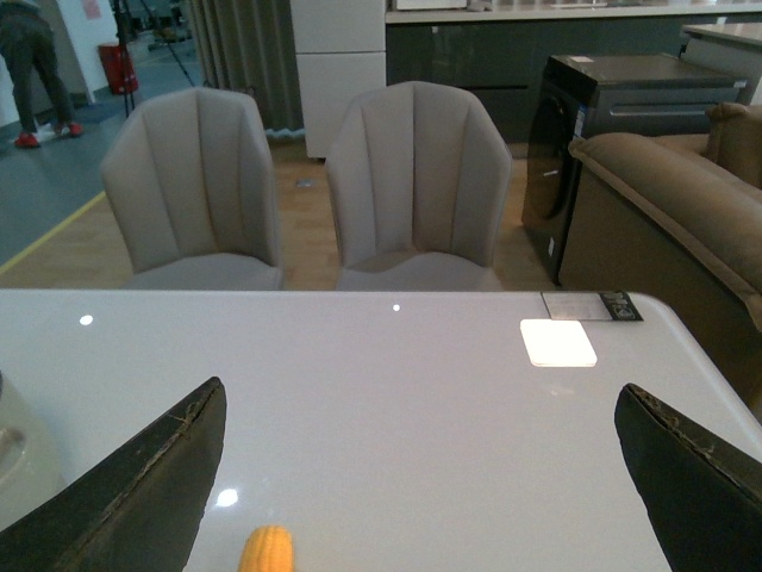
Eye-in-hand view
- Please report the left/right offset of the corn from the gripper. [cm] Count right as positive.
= -9.7
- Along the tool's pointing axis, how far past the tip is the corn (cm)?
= 14.2
